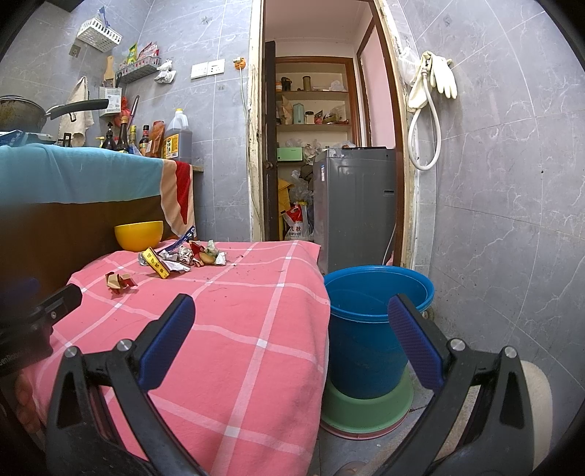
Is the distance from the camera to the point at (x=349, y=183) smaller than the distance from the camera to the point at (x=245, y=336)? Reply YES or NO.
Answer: NO
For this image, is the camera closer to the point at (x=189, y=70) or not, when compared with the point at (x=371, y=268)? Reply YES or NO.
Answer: NO
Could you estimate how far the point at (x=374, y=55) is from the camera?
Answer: approximately 4.3 ft
